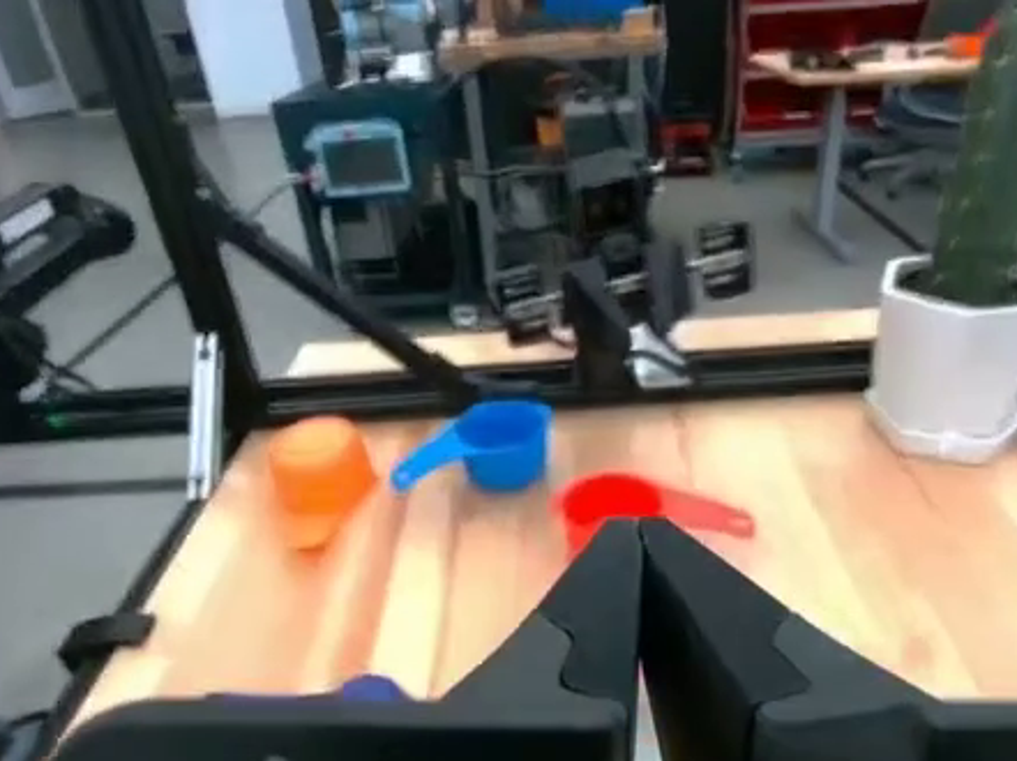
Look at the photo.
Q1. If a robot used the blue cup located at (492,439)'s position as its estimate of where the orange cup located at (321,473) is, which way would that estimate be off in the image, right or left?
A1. Right

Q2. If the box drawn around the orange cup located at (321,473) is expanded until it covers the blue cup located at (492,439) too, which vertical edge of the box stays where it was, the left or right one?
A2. Left

